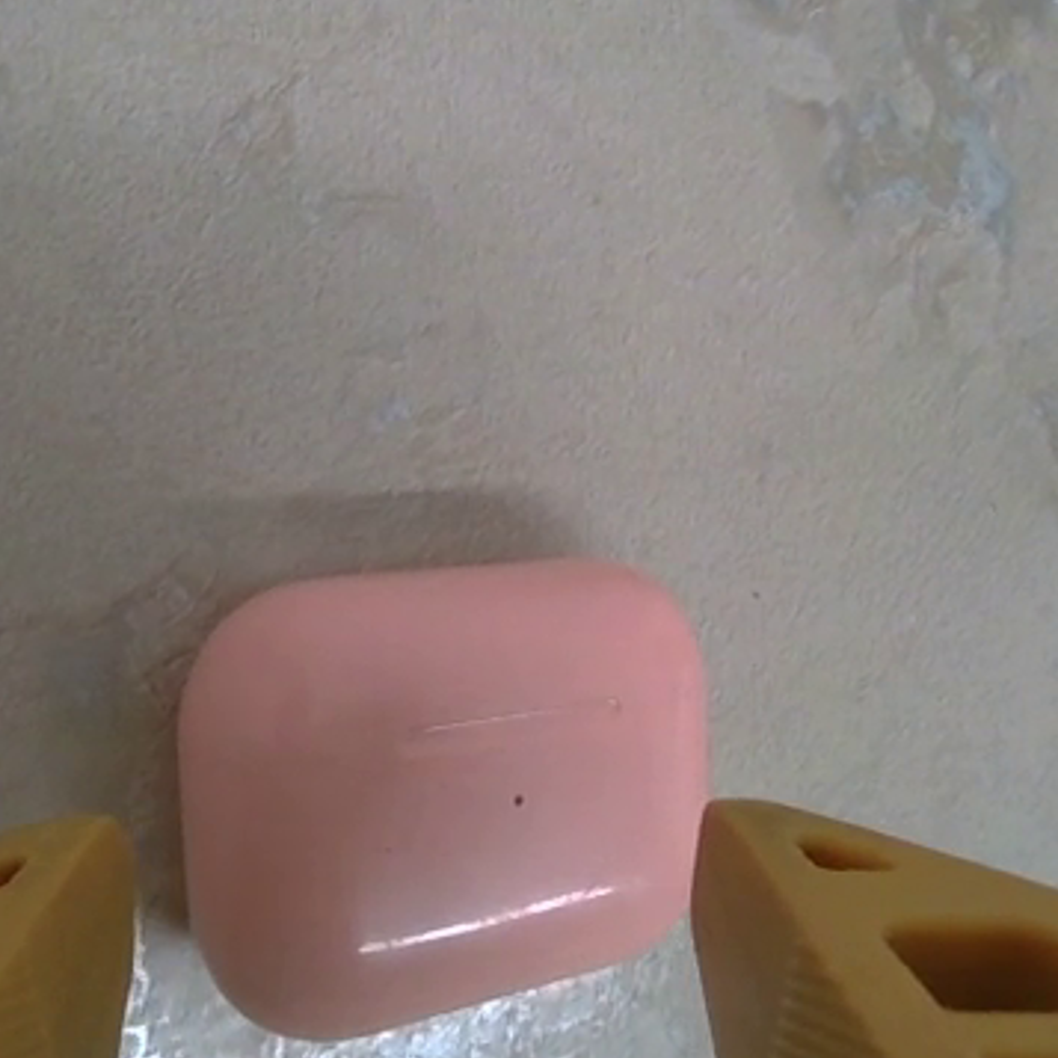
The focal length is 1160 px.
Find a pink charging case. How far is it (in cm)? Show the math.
Position in the image: (448, 763)
Edge pixels: (429, 573), (462, 1004)
Size in pixels = √((462 - 429)² + (1004 - 573)²) = 432 px
Physical size ≈ 4.3 cm
Depth = focal length · physical size / size in pixels = 1160 · 4.3 / 432 = 11.5 cm
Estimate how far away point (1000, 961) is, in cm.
6.9
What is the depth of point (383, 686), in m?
0.11
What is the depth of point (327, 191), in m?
0.13
